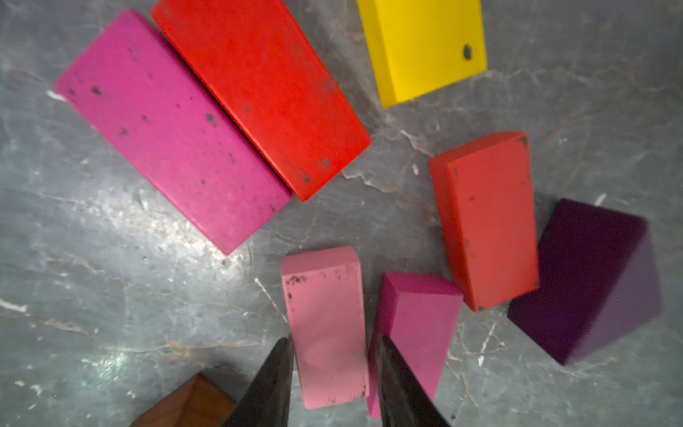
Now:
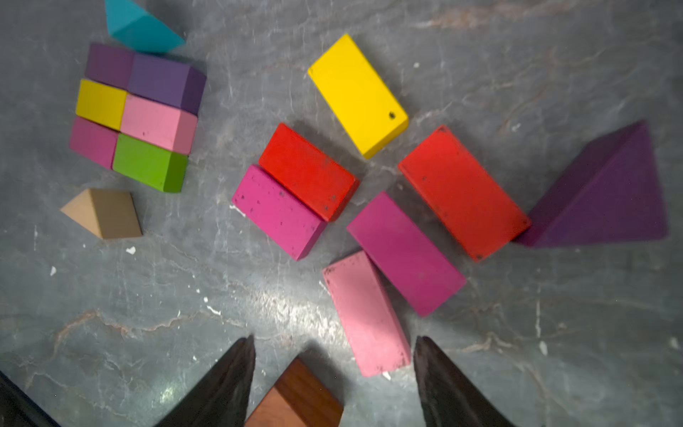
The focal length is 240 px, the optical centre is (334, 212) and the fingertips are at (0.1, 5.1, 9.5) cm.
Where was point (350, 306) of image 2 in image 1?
[316, 331]
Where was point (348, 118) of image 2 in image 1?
[397, 20]
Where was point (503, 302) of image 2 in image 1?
[468, 322]
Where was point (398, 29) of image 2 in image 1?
out of view
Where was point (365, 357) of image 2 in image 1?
[316, 389]
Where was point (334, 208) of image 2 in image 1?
[319, 181]
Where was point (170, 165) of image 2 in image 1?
out of view
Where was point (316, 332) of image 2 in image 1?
[236, 345]
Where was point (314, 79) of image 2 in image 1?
out of view
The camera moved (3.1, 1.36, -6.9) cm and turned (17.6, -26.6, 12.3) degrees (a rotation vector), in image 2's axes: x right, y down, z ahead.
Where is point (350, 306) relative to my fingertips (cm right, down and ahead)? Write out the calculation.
In image 1: (316, 331)
Lens distortion: small
Corrected for the turn = (316, 331) rotated by (-17.6, 26.6, -12.3) degrees = (492, 456)
Parallax in y = 456 - 306 = 150 px
Pixels from centre = 456 - 212 = 244 px
Depth = (focal length × move down - pixels from centre × move ahead) / parallax = (240 × 1.36 - 244 × (-6.9)) / 150 = (326.4 - (-1683.6)) / 150 = 2010 / 150 = 13.4 cm
Right of the camera ≈ 0.9 cm
Down from the camera ≈ 4.9 cm
From the fingertips = (right, down, depth) - fingertips = (0.9, 4.9, 13.4) - (0.1, 5.1, 9.5) = (0.8, -0.2, 3.9) cm
Would the fingertips close on that exact spot? no
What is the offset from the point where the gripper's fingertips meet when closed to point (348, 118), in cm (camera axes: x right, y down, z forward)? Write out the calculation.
In image 1: (397, 20)
Lens distortion: small
Corrected for the turn = (397, 20) rotated by (-17.6, 26.6, -12.3) degrees = (474, 76)
Parallax in x = 474 - 348 = 126 px
Pixels from centre = 474 - 334 = 140 px
Depth = (focal length × move right - pixels from centre × move ahead) / parallax = (240 × 3.1 - 140 × (-6.9)) / 126 = (744 - (-966)) / 126 = 1710 / 126 = 13.6 cm
Right of the camera ≈ 0.8 cm
Down from the camera ≈ -5.0 cm
From the fingertips = (right, down, depth) - fingertips = (0.8, -5.0, 13.6) - (0.1, 5.1, 9.5) = (0.7, -10.1, 4.1) cm
Would the fingertips close on that exact spot? no
